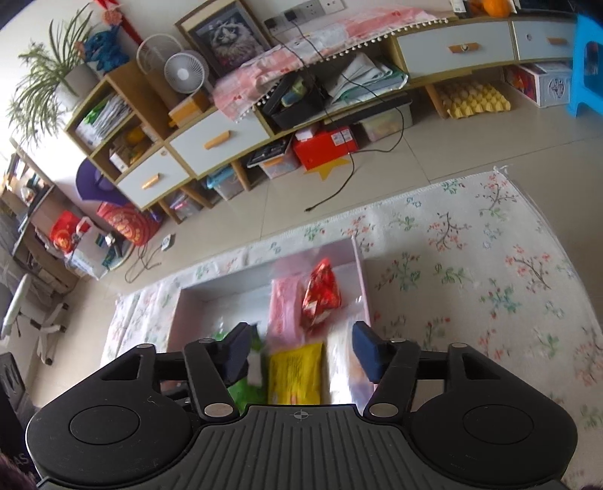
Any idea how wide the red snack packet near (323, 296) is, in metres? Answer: 0.038 metres
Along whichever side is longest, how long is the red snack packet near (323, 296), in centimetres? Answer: 6.3 centimetres
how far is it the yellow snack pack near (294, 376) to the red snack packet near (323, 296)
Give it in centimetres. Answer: 8.4 centimetres
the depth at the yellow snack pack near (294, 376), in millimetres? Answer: 250 millimetres
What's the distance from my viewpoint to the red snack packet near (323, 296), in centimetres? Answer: 28.0 centimetres
